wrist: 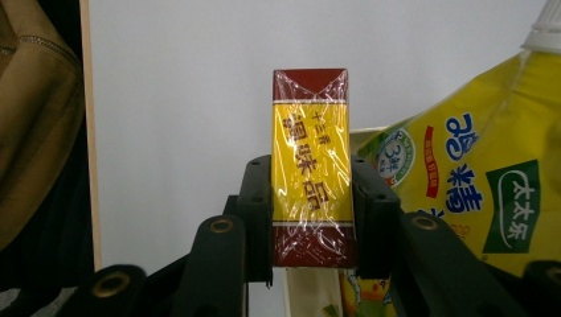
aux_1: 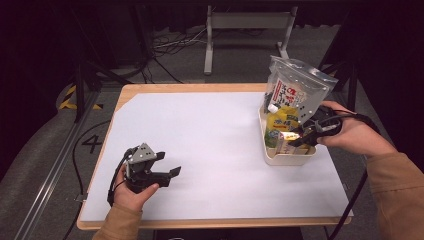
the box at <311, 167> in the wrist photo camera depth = 8.9 centimeters
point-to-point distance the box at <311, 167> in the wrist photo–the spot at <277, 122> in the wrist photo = 1.8 centimeters
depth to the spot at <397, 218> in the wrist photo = 7.4 centimeters
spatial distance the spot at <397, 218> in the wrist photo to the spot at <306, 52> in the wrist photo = 24.8 centimeters
